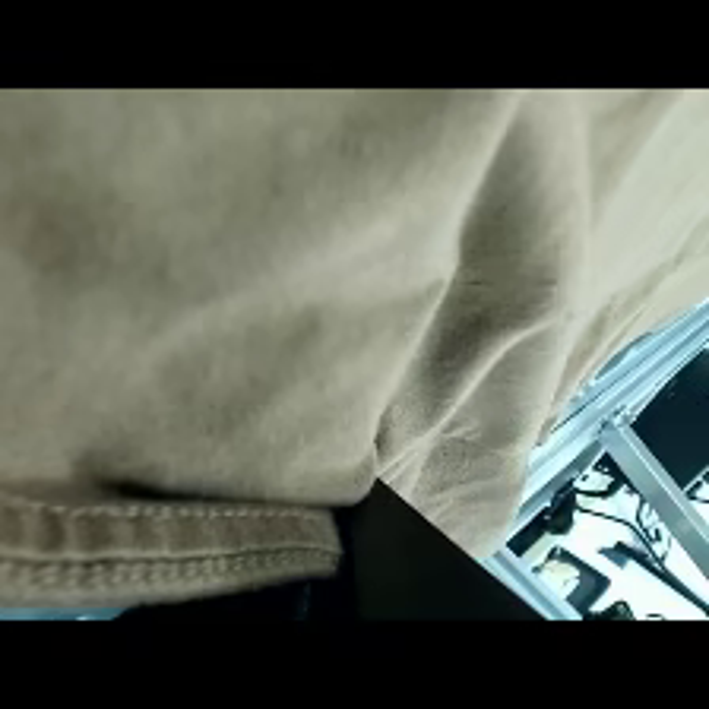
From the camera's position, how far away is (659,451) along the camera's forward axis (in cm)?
66.4

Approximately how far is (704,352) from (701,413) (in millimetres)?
68

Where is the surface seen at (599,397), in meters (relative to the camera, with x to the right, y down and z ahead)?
(0.192, 0.022, 0.541)

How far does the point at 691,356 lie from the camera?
2.150 ft

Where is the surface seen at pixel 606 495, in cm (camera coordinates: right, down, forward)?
(26.7, 12.5, 73.5)

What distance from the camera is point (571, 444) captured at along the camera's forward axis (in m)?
0.509

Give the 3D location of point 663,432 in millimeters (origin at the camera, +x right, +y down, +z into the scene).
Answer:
(289, 57, 659)

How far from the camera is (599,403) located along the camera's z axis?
541mm

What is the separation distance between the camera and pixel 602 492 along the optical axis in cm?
73.3

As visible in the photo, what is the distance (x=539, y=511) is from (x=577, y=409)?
7.85 inches

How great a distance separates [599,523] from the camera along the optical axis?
2.409 ft

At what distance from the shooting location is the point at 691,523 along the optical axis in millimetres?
482

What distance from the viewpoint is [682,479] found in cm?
65.4

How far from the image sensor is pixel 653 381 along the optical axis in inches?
23.61

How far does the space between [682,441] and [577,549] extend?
15.7 cm
